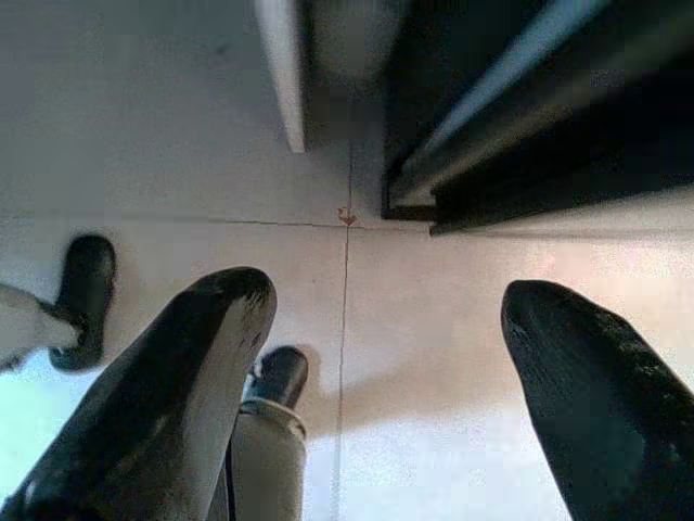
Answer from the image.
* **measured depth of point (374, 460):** 68.5 centimetres.
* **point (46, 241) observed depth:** 62.5 centimetres.
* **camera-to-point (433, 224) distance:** 63.3 centimetres.
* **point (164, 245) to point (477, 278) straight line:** 46.7 centimetres.
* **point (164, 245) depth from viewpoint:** 61.6 centimetres.
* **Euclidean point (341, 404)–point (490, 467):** 25.9 centimetres.
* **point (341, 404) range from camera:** 66.0 centimetres.
